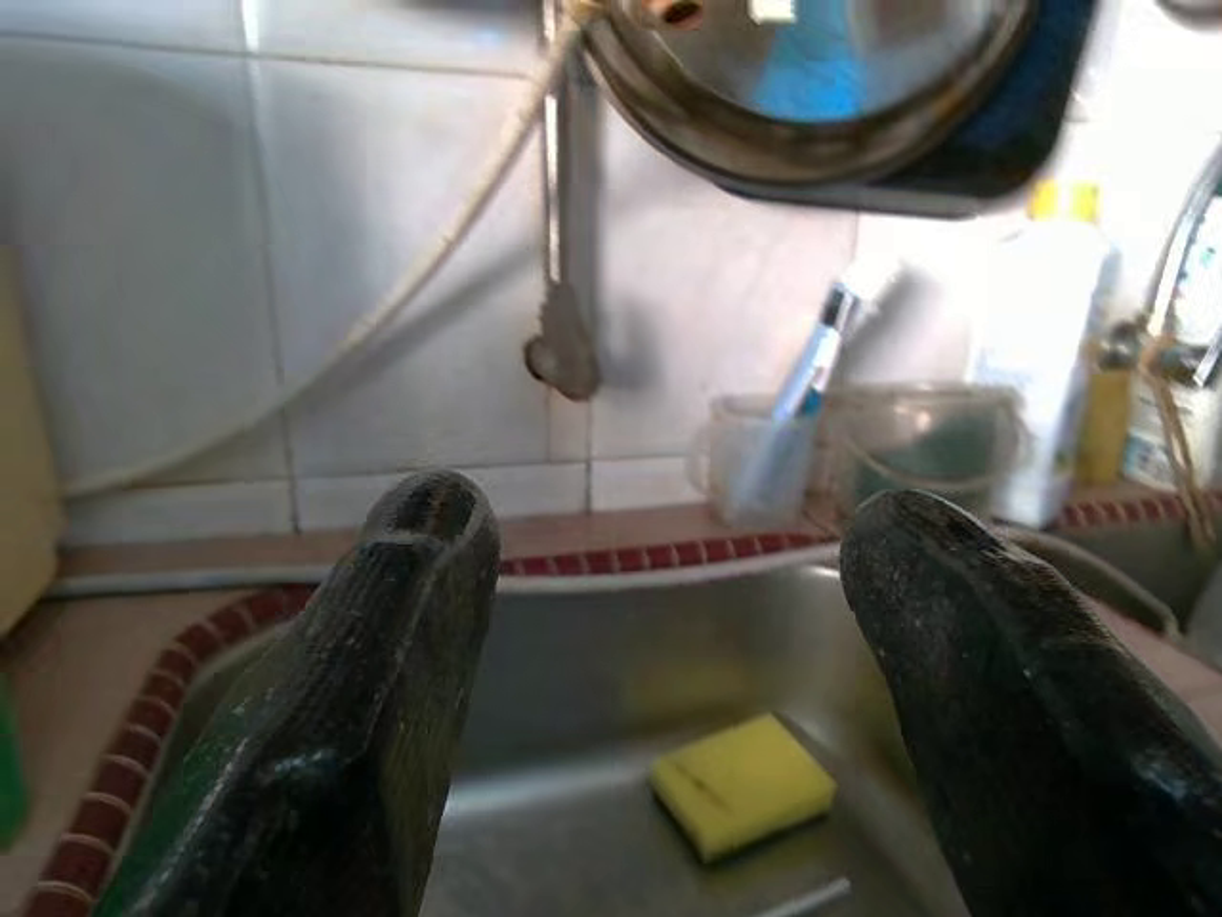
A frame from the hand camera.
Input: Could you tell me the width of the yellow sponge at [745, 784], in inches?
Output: 2.6
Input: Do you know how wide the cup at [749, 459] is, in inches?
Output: 3.2
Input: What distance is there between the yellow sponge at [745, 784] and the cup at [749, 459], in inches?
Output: 7.8
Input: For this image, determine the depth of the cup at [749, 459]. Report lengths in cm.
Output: 48.6
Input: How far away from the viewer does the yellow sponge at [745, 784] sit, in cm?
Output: 46.1
